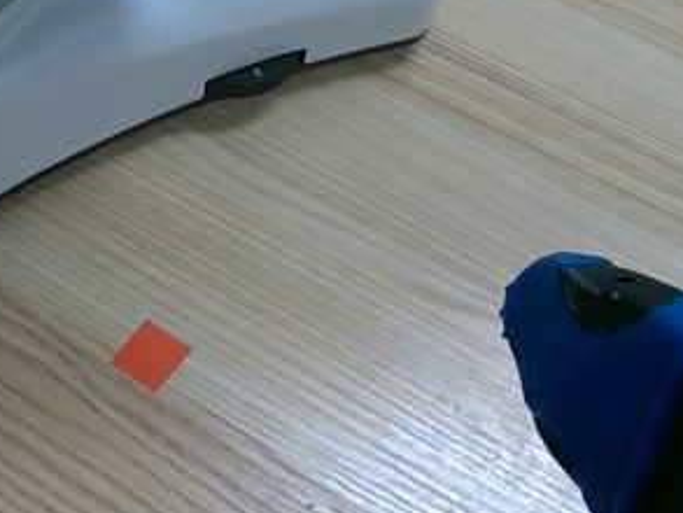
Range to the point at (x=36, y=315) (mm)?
294
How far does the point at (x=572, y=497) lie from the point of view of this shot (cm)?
29.8
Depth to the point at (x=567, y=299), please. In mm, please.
108
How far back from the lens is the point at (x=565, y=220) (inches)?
14.0
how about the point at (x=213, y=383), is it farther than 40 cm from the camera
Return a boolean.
false
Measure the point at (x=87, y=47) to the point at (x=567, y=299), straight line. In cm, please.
21.8
